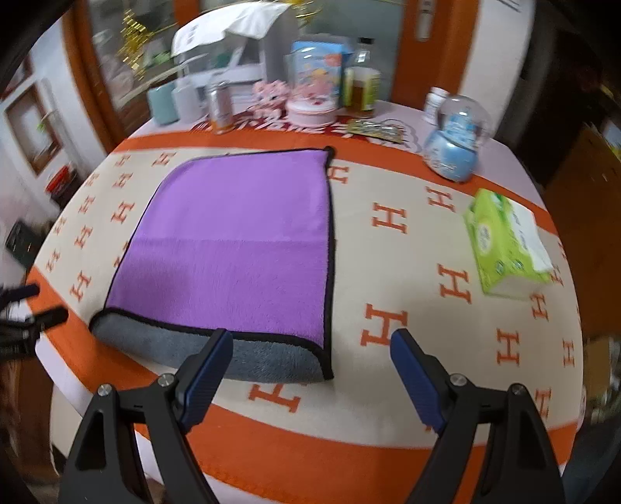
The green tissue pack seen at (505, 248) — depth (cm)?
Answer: 20.7 centimeters
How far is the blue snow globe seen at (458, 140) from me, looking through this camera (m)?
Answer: 0.293 meters
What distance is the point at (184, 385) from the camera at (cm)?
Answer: 7.3 centimeters
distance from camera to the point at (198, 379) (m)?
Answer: 0.078 meters
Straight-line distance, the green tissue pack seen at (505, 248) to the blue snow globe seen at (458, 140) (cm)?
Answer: 20.6 centimeters
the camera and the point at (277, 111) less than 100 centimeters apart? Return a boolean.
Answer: True
